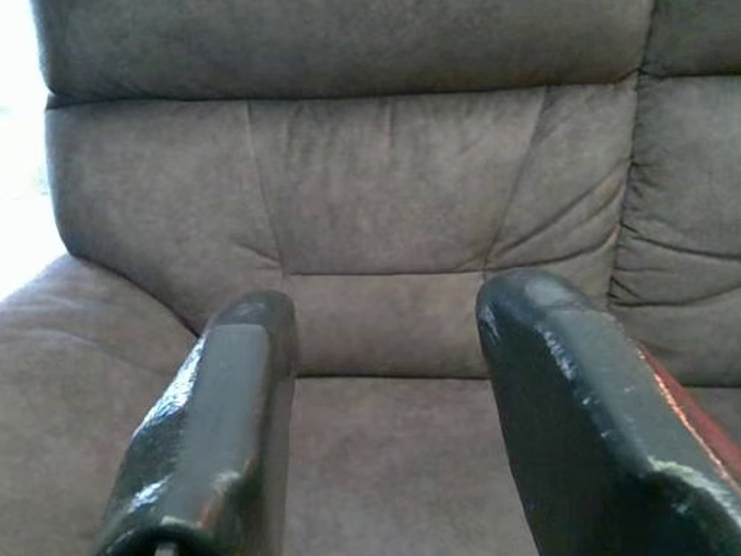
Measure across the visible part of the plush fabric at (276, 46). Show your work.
True span ~ 62.9 cm
Opposite edges: (42, 46), (642, 46)
Span in the image = 642 - 42 = 600 px
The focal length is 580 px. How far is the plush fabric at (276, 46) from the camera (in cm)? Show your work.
Depth = focal length * true span / span in the image = 580 * 62.9 / 600 = 60.8 cm
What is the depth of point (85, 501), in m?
0.46
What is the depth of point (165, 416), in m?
0.06
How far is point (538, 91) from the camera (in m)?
0.60
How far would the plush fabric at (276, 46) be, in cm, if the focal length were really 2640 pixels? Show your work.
Depth = focal length * true span / span in the image = 2640 * 62.9 / 600 = 276.8 cm
